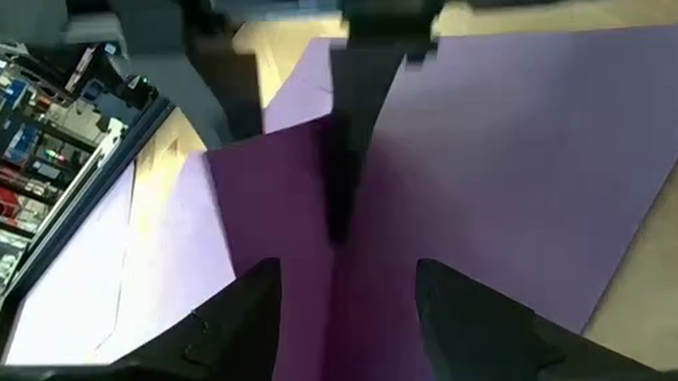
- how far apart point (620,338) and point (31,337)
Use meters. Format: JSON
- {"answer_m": 0.571}
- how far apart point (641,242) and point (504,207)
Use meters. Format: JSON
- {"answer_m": 0.039}
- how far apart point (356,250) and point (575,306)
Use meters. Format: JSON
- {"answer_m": 0.085}
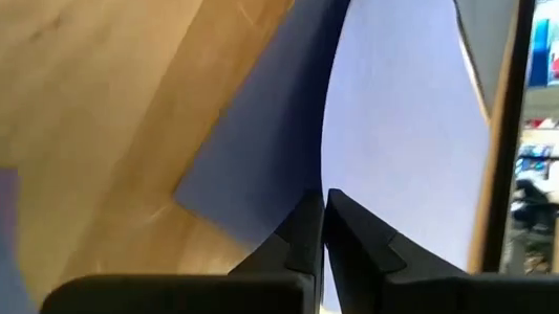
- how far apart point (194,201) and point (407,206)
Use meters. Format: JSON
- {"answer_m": 0.159}
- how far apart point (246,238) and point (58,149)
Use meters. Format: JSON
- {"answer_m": 0.064}
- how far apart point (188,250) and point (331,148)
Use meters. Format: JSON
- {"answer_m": 0.077}
